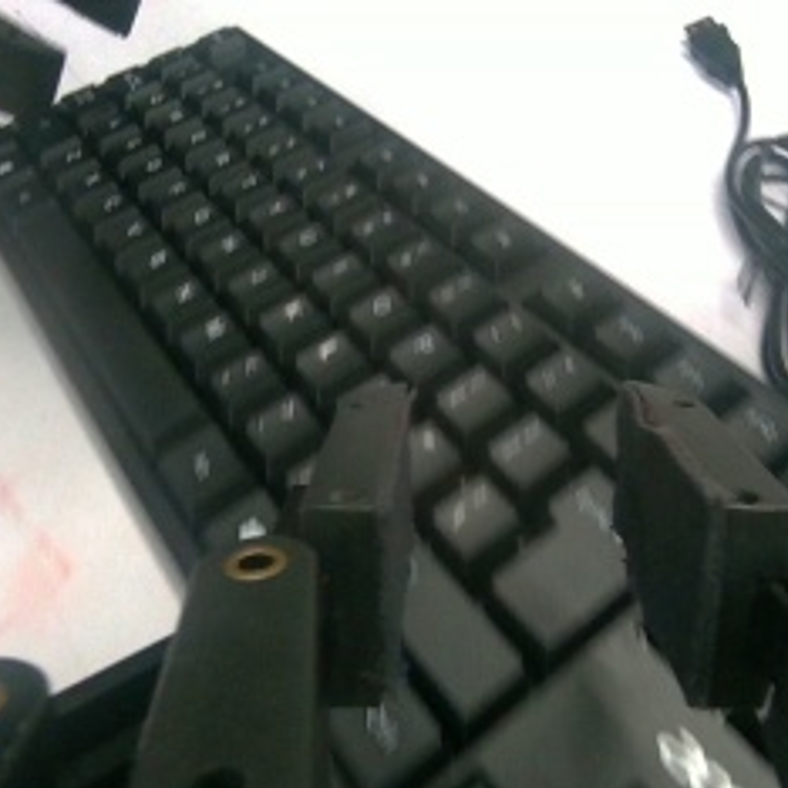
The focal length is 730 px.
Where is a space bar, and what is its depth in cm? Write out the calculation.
Position in the image: (146, 388)
Edge pixels: (79, 342), (128, 307)
Span in pixels = √((128 - 79)² + (342 - 307)²) = 60 px
Physical span ≈ 1.6 cm
Distance from the camera = focal length · physical span / span in pixels = 730 · 1.6 / 60 = 19.5 cm
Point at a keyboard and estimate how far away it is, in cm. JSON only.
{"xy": [264, 264], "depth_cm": 20.6}
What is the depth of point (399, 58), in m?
0.318
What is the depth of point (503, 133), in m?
0.277
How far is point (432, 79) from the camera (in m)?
0.305
